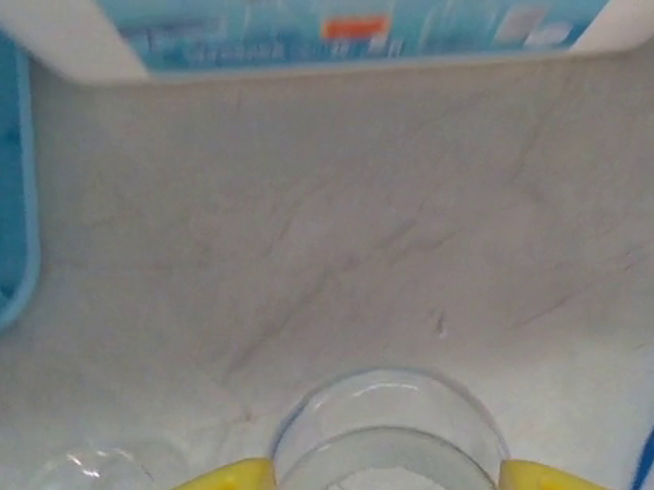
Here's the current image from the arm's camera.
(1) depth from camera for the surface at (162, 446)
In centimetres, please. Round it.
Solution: 25 centimeters
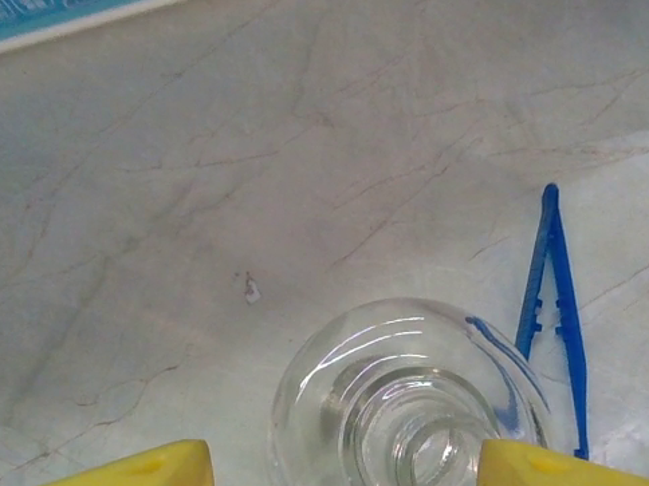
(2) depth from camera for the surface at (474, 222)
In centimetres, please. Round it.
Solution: 20 centimeters
